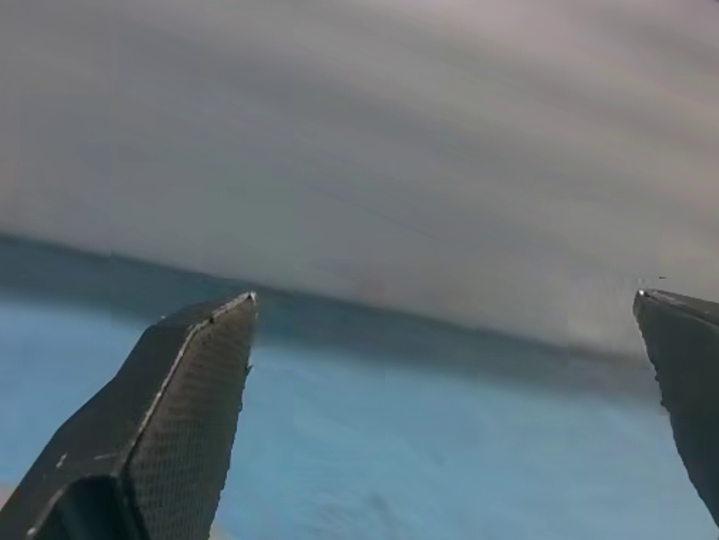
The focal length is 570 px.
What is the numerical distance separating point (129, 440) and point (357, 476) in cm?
28.1

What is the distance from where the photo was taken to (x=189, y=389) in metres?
0.076

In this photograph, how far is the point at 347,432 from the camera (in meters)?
0.374

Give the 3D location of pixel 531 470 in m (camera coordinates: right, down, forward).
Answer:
(0.120, 0.140, 0.388)

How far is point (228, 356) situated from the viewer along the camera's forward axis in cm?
9.3

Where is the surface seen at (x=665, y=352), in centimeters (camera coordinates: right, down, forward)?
(5.1, 1.4, 9.2)

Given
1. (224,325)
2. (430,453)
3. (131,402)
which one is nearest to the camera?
(131,402)

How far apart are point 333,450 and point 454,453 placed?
91 mm

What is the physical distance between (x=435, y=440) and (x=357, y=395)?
71 millimetres

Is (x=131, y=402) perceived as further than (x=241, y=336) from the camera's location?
No

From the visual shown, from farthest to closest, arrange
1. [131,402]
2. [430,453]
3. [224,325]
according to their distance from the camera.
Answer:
[430,453], [224,325], [131,402]

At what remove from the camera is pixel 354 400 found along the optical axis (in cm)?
42.2

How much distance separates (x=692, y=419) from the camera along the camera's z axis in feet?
0.278

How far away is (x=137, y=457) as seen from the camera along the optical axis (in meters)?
0.063

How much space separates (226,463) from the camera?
9.1 cm

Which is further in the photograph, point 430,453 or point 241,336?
point 430,453

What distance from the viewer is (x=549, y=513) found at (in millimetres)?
339

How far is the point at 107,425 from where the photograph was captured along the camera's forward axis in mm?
67

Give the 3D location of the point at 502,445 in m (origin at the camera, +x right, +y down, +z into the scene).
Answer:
(0.107, 0.131, 0.416)

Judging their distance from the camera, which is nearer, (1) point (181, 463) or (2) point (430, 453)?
(1) point (181, 463)

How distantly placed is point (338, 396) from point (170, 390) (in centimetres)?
35.8

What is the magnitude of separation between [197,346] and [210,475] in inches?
0.78
